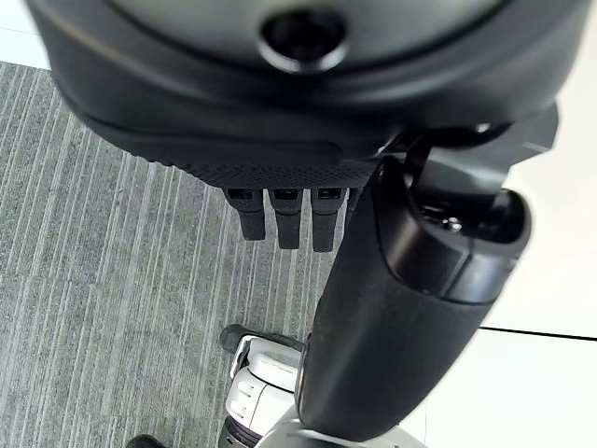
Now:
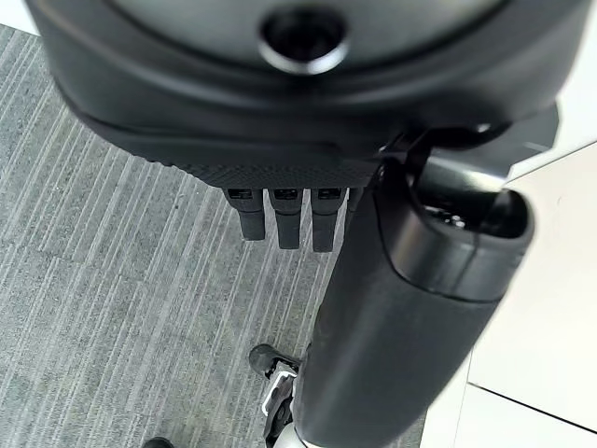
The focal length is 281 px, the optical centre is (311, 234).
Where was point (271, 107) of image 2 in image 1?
on the gripper
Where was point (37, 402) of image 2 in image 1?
[7, 424]
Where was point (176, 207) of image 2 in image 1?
[117, 203]
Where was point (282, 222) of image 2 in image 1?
on the gripper
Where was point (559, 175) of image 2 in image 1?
hidden
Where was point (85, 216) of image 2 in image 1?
[22, 227]
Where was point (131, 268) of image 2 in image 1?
[80, 272]
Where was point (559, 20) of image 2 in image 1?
on the gripper
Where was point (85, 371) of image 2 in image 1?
[51, 383]
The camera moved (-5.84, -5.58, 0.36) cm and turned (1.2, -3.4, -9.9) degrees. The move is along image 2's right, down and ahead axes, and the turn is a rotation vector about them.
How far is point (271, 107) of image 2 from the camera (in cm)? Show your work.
Match in image 1: it moves with the camera, so can't triangulate
Estimated depth ≈ 4.9 cm
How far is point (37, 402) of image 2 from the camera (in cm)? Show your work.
Match in image 1: (7, 424)
Lens distortion: too large to triangulate
Estimated depth ≈ 50.2 cm
